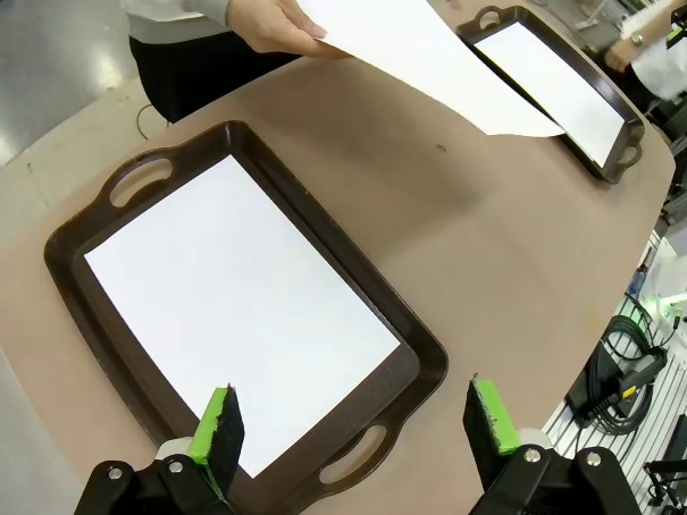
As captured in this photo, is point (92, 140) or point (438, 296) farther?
point (92, 140)

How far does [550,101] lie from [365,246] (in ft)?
1.57

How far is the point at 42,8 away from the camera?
155.6 centimetres

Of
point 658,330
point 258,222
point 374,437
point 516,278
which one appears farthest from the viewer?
point 658,330

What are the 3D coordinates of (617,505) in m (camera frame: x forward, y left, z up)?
(0.067, -0.064, -0.057)

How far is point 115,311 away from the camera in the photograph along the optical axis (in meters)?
0.39

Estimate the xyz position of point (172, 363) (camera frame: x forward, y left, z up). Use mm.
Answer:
(379, 173, -106)

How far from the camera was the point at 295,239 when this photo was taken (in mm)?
454

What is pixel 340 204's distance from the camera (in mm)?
488

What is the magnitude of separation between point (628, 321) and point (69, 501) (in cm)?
159.3

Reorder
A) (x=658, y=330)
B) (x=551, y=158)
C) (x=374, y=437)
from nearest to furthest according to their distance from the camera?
(x=374, y=437) < (x=551, y=158) < (x=658, y=330)

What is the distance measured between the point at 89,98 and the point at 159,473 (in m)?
1.83

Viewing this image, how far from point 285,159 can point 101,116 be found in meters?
1.36

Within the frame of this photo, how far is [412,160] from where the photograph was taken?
0.53 metres

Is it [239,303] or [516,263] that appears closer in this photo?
[239,303]

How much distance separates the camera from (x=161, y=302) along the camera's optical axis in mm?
398

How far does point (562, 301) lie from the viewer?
20.11 inches

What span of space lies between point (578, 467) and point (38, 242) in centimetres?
52.7

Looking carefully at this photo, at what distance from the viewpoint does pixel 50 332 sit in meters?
0.36

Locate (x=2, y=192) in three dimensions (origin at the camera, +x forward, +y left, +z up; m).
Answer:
(1.206, 1.343, 0.269)

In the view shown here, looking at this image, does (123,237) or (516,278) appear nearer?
(123,237)

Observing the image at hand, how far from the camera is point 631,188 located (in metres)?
0.63

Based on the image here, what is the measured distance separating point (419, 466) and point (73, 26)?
92.24 inches
